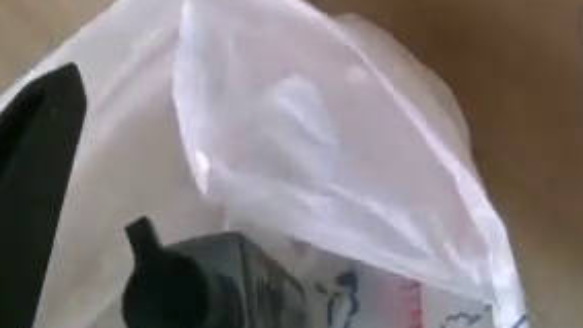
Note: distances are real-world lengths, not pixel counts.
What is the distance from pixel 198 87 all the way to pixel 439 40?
168mm

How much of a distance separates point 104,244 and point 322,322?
0.123m

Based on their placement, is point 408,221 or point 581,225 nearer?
point 408,221

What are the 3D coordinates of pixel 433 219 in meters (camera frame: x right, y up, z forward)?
(0.054, -0.021, 0.261)

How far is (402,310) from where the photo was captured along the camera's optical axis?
1.026 feet

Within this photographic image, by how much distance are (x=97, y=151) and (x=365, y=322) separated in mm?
156

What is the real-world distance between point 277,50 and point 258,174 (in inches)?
2.33

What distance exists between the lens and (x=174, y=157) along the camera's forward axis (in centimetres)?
36.9

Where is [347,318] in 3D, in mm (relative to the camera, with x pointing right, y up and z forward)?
(27, -74, 330)

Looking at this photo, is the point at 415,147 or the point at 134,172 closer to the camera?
the point at 415,147

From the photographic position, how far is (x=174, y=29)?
325 millimetres

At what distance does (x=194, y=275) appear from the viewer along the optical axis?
232 mm

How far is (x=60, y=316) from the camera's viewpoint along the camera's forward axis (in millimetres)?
353

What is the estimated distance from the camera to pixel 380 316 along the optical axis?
318mm

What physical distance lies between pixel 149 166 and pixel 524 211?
196 mm

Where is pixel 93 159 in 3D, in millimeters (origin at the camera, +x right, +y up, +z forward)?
(-100, 2, 341)

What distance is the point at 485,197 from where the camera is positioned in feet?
0.908

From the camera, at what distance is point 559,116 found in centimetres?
35.7

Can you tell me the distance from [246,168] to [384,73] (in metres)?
0.083

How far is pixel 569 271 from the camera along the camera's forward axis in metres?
0.326
